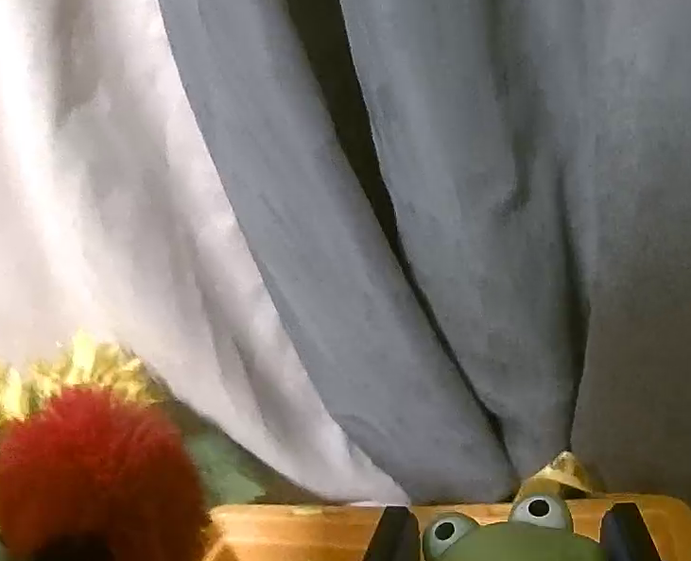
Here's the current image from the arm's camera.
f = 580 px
How far does the orange bin seen at 274,550 lie from the point of view of this shot? -> The depth is 12.9in.
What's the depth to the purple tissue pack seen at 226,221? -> I don't see the purple tissue pack anywhere in the frame.
